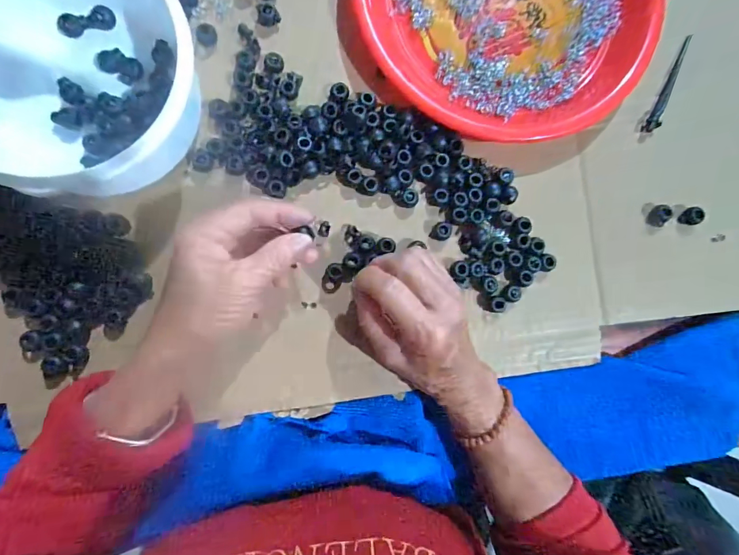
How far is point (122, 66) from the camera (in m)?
0.301
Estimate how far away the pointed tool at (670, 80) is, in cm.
36.3
